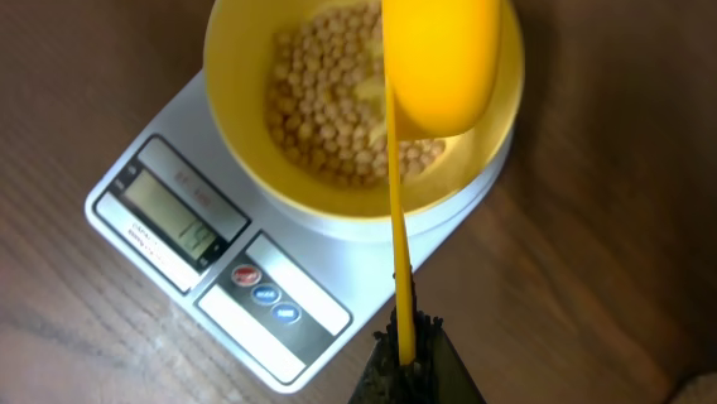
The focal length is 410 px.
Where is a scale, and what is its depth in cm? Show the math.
Pixel: (275, 272)
Edge pixels: (139, 136), (358, 331)
Span in pixels = √((358 - 139)² + (331 - 136)²) = 293 px
Actual span ≈ 15.0 cm
Distance from the camera = focal length × actual span / span in pixels = 410 × 15.0 / 293 = 21.0 cm
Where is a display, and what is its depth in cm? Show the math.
Pixel: (181, 225)
Edge pixels: (132, 180), (206, 248)
Span in pixels = √((206 - 132)² + (248 - 180)²) = 100 px
Actual span ≈ 5.1 cm
Distance from the camera = focal length × actual span / span in pixels = 410 × 5.1 / 100 = 20.9 cm
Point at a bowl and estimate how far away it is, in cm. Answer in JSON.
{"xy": [250, 15], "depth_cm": 16.2}
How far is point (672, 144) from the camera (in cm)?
24.7
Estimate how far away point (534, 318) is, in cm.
24.3
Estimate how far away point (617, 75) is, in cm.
24.5
